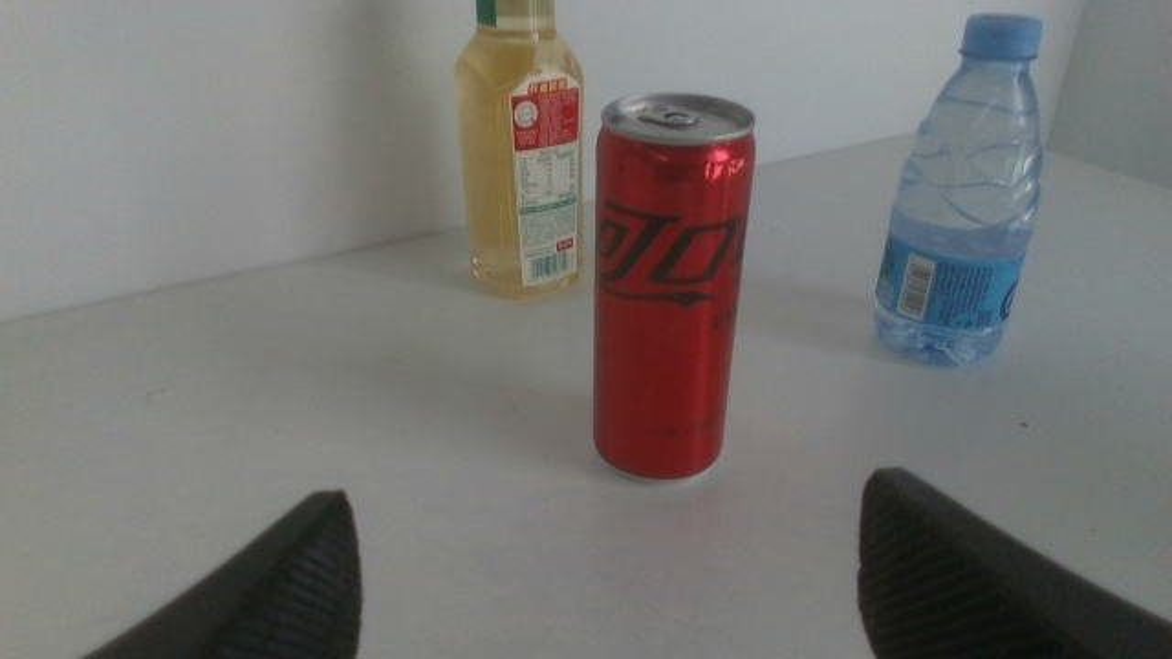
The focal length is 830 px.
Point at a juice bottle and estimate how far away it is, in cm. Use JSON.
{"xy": [519, 156], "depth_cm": 44.5}
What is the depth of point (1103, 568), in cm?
30.7
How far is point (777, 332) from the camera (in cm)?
46.1
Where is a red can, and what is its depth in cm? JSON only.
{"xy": [669, 284], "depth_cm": 29.3}
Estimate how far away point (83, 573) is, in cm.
30.1
